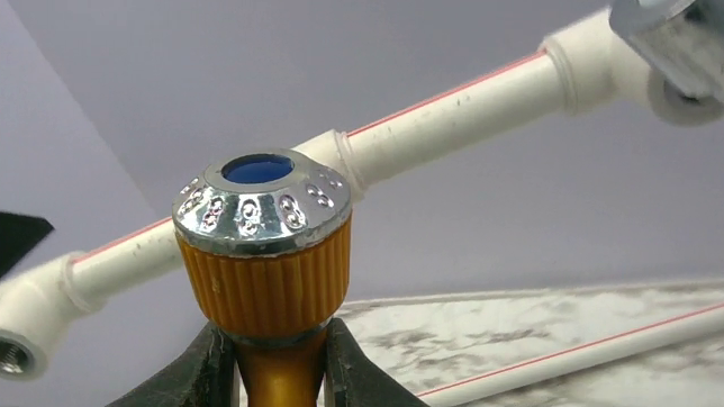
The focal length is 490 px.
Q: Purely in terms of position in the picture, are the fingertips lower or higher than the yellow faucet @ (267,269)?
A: Lower.
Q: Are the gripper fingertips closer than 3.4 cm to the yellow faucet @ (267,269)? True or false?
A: False.
